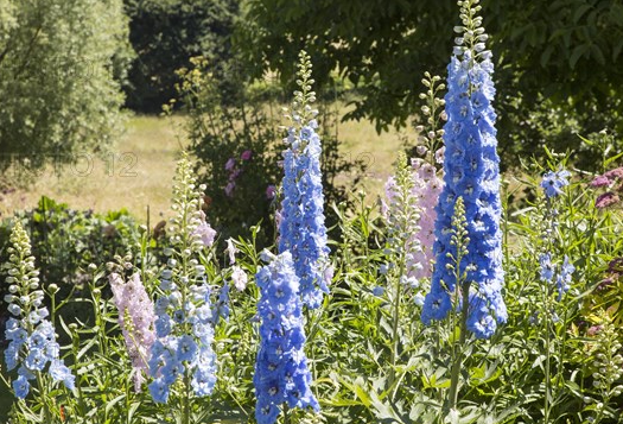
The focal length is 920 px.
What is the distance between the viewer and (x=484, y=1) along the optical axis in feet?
25.5

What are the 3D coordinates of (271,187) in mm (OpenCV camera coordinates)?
(-382, -236, 8686)

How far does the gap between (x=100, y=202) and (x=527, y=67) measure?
13.2 m

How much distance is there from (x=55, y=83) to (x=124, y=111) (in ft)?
21.2

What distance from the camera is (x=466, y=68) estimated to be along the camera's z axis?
302 cm

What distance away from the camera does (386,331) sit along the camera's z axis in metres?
4.02

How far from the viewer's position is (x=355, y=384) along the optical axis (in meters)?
3.08

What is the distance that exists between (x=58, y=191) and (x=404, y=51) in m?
14.1

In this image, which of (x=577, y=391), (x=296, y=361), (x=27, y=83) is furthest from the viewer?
(x=27, y=83)

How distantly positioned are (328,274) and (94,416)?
1170mm

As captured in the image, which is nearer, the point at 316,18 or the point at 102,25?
the point at 316,18

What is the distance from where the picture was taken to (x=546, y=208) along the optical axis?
3.71 meters

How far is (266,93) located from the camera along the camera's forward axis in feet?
38.8

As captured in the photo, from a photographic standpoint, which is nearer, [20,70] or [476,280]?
[476,280]

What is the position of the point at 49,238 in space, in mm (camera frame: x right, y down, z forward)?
(-3026, 301, 10633)

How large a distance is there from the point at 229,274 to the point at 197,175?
690cm

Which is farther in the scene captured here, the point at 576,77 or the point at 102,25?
the point at 102,25

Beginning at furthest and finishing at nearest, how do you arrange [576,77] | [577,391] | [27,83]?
[27,83]
[576,77]
[577,391]

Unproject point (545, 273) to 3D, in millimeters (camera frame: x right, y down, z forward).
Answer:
(906, 239, 3537)

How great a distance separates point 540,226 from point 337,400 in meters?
1.09

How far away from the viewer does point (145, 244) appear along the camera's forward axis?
3.96 metres

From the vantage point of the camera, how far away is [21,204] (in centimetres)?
1515

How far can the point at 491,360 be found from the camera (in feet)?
13.1
